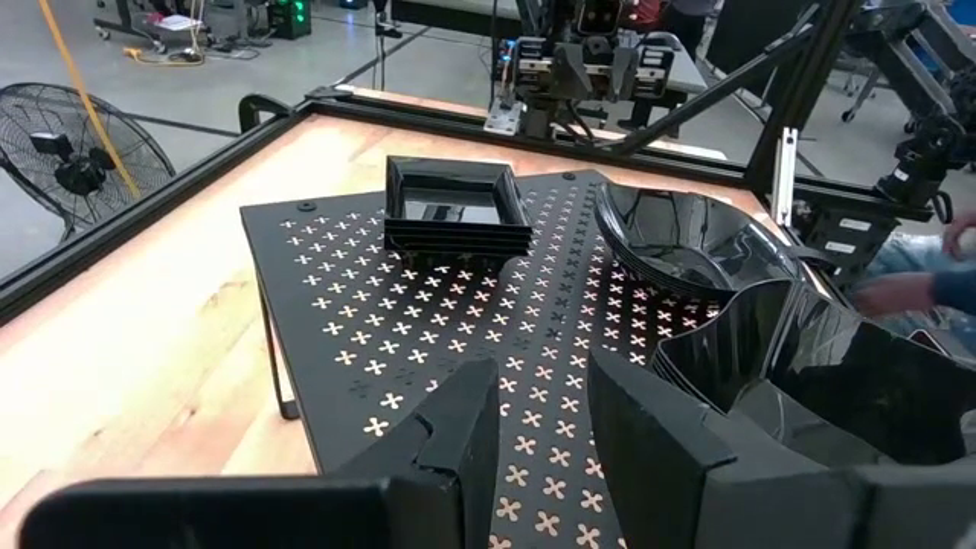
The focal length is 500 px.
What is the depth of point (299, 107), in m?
0.763
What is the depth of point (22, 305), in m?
0.369
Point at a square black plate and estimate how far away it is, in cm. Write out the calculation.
Pixel: (452, 195)
Edges: (385, 192), (518, 197)
Apparent size = √((518 − 385)² + (197 − 192)²) = 133 px
Actual size ≈ 6.2 cm
Depth = focal length × actual size / apparent size = 500 × 6.2 / 133 = 23.3 cm
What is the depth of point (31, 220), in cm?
187.4
